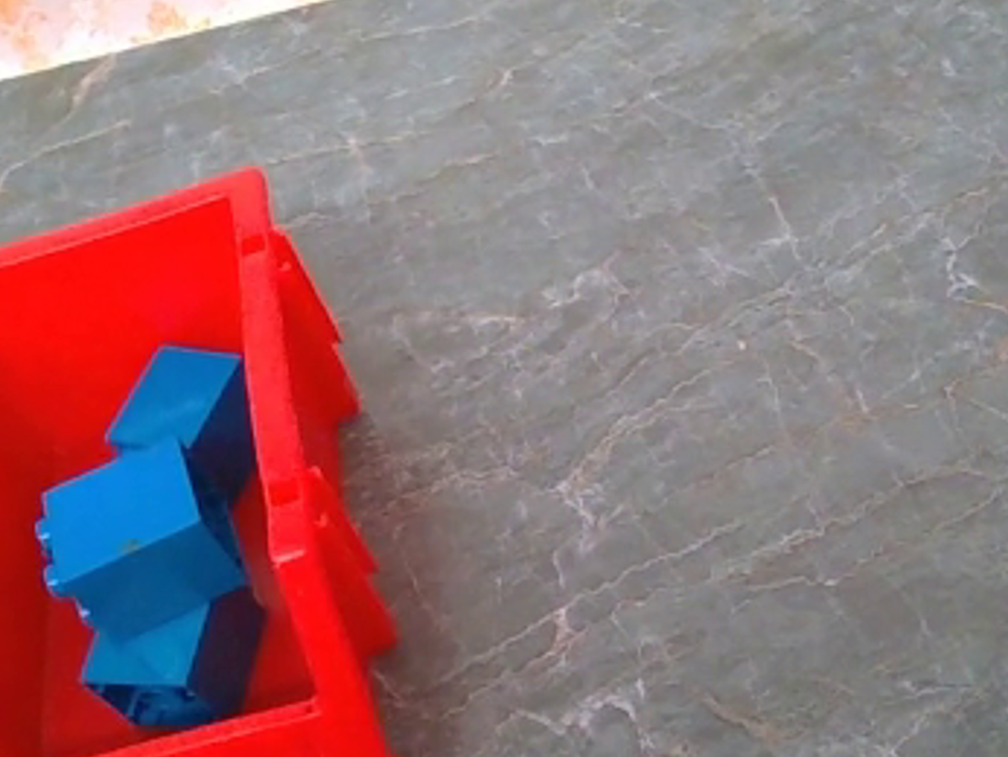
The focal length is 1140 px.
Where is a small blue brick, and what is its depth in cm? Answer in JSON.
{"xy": [141, 545], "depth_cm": 28.3}
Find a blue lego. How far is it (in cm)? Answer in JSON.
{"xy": [173, 676], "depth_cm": 29.9}
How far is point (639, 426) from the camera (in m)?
0.357
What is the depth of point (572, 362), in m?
0.375
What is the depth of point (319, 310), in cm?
34.3
